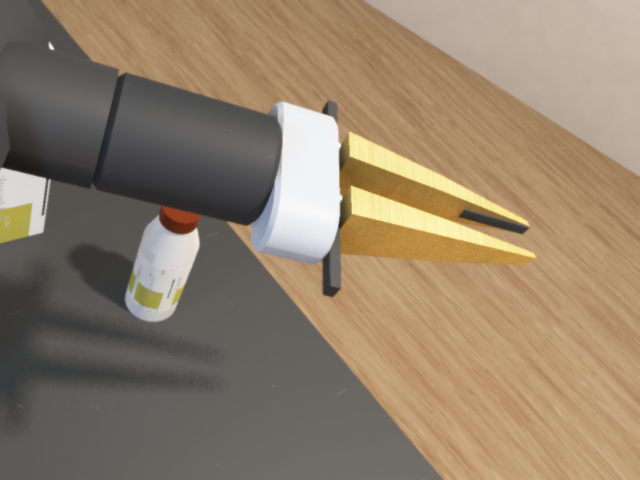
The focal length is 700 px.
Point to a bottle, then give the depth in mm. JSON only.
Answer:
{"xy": [163, 264], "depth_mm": 542}

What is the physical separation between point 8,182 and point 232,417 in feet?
0.83

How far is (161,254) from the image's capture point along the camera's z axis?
0.54 m

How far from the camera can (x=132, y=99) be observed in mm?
304

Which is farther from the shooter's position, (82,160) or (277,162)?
(277,162)

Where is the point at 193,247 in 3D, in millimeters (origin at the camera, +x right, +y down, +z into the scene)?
(-98, 6, 546)

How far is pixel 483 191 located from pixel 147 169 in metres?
1.92

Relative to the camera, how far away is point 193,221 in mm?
523

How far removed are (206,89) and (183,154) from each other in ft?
5.62

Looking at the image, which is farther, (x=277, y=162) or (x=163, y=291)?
(x=163, y=291)

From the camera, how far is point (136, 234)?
0.65 m

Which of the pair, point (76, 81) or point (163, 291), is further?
point (163, 291)

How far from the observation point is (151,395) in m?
0.55

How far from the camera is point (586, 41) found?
2382 mm

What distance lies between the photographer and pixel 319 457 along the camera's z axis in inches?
22.54

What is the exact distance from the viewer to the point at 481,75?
2.61 metres

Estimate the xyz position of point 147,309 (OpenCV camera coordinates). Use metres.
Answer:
(-0.143, 0.058, 0.584)

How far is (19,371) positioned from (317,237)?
1.042ft
